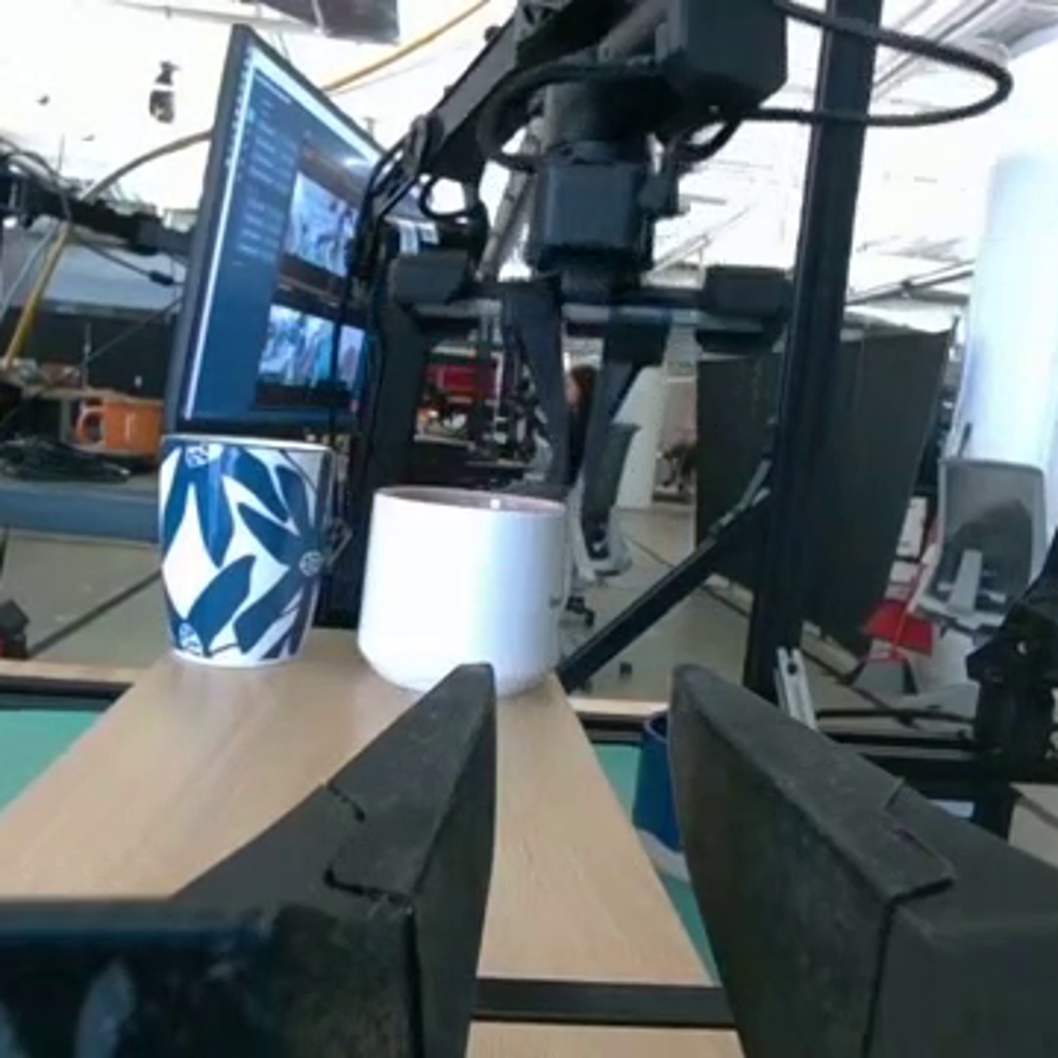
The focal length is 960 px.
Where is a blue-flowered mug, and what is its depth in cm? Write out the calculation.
Location: (245, 486)
Endpoints: (163, 551), (330, 551)
Span in pixels = 330 - 163 = 167 px
True span: about 7.8 cm
Distance = focal length * true span / span in pixels = 960 * 7.8 / 167 = 44.8 cm
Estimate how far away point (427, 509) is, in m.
0.429
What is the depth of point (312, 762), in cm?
34.0
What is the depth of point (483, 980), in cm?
21.8
